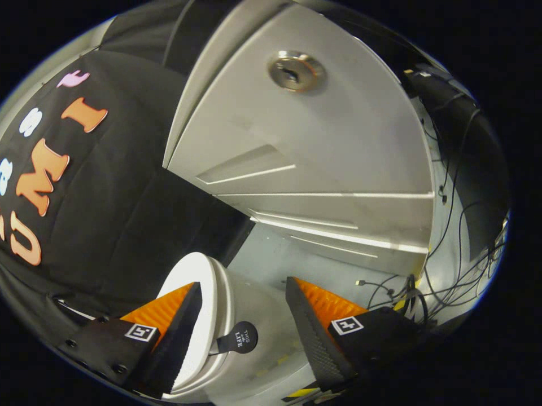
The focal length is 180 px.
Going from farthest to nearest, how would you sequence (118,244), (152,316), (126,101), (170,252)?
(170,252), (118,244), (126,101), (152,316)

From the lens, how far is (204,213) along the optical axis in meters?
0.939

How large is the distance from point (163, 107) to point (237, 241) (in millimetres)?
912

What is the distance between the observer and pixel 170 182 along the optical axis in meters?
0.796

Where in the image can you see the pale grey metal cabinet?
(304, 157)

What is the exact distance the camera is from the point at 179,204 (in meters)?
0.850

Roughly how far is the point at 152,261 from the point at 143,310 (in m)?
0.991

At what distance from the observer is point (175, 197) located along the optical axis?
0.828m

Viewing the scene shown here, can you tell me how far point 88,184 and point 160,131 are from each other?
46.3 centimetres

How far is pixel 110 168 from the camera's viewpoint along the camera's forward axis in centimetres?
59.6

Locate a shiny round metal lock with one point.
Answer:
[295, 70]

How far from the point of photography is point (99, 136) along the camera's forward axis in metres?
0.518

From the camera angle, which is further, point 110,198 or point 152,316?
point 110,198

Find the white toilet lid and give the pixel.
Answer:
(205, 316)

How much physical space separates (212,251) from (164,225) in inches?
13.47

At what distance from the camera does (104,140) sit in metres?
0.539

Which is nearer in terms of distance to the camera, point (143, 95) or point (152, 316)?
point (152, 316)

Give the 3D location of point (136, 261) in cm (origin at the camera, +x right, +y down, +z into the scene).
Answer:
(-72.8, 37.3, 77.1)

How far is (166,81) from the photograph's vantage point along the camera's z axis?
62.9cm

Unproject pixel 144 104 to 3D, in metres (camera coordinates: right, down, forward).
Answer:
(-0.576, -0.563, 0.610)
